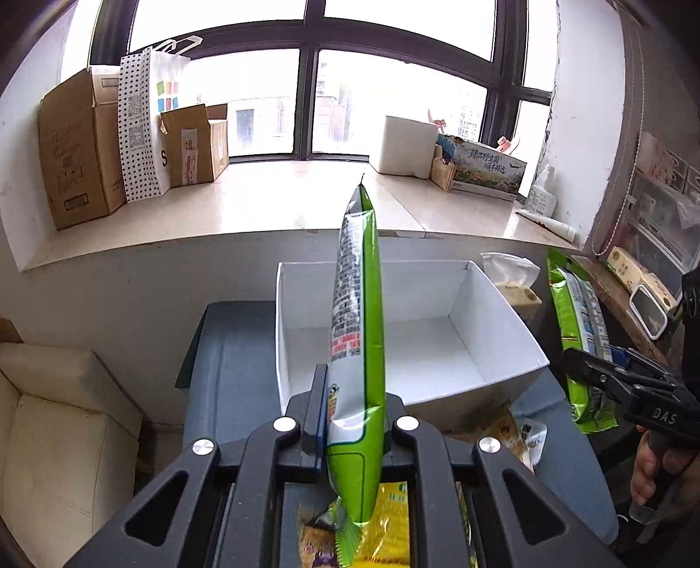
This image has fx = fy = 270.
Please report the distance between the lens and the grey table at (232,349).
Roughly 36.8 centimetres.

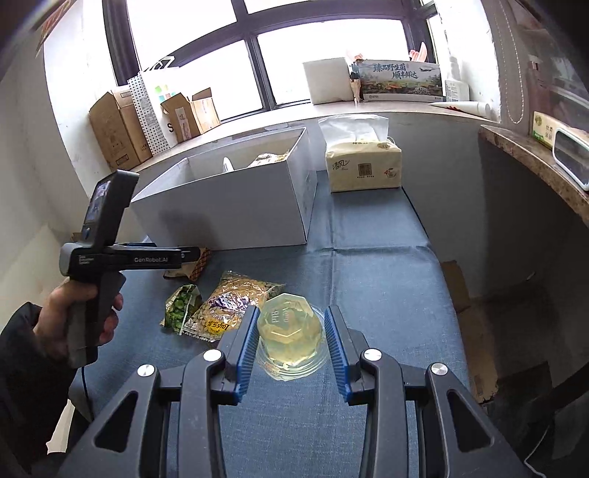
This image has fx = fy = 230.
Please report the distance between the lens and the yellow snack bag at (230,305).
Roughly 23.1 centimetres.

